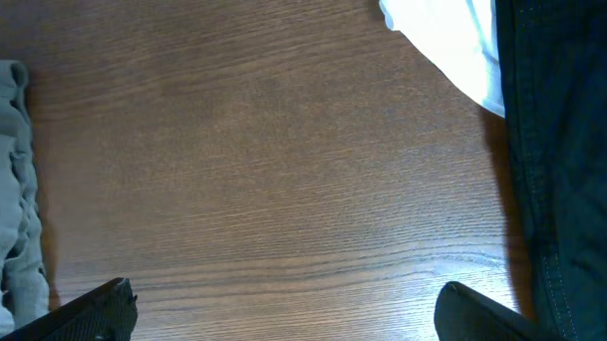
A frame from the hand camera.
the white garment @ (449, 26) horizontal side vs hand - Right
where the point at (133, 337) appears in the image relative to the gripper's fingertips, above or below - Below
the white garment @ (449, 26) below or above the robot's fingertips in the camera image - Above
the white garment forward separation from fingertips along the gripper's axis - 18.0 cm
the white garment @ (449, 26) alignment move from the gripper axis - 11.5 cm right / 7.5 cm up
